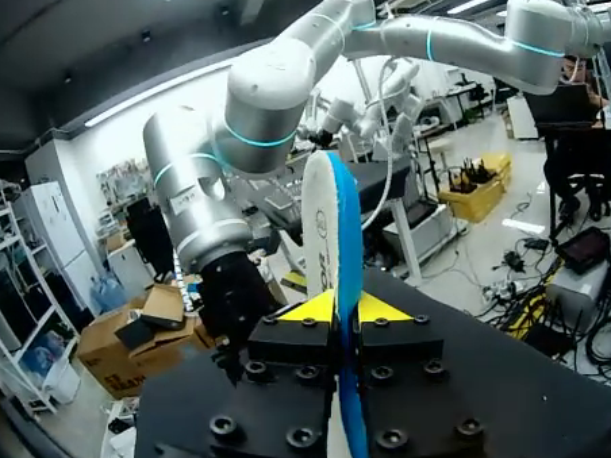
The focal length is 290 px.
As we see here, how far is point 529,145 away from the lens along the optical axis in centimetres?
273.8

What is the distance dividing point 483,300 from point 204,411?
141.7cm

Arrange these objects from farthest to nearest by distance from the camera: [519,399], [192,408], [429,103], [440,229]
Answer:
[429,103], [440,229], [192,408], [519,399]

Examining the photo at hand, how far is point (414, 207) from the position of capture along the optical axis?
1858 mm

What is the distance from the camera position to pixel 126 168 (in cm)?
399.9

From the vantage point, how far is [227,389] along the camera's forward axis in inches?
19.13

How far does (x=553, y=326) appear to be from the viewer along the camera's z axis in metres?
0.792

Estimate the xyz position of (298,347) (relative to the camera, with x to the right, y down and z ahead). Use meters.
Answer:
(-0.003, 0.036, 0.080)

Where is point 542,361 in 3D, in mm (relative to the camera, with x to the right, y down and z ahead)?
(311, 203, 262)

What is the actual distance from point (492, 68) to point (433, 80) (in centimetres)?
577.4

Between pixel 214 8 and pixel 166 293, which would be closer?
pixel 166 293

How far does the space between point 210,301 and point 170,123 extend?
0.242 meters

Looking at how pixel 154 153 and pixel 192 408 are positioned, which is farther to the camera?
pixel 192 408

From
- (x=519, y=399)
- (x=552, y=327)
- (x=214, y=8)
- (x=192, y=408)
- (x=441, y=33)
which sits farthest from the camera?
(x=214, y=8)

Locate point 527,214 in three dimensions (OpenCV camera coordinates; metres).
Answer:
(1.678, -0.056, 1.701)

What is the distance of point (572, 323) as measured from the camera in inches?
27.40

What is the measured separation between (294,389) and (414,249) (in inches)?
65.49

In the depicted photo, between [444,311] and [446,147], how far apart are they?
288.5cm

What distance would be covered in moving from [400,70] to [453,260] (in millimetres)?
1252

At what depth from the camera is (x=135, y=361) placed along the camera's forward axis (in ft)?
3.614

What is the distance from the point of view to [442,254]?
72.04 inches

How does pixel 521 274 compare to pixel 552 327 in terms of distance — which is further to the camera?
pixel 521 274

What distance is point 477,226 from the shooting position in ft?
6.267
